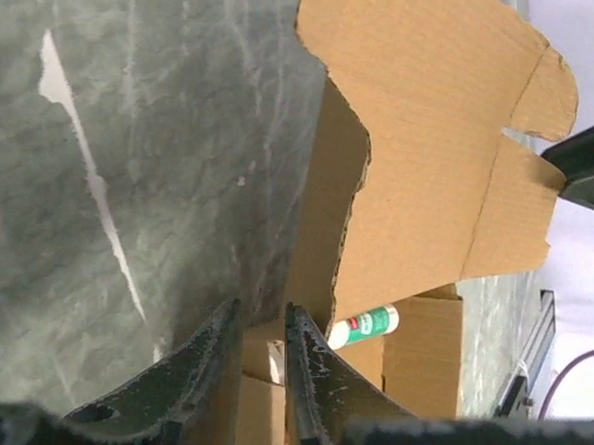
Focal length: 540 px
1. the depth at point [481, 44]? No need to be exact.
24 cm
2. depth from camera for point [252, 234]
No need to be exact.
25 cm
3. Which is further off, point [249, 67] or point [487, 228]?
point [487, 228]
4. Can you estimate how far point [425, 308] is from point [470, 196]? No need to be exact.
9 cm
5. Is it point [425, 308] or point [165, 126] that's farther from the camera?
point [425, 308]
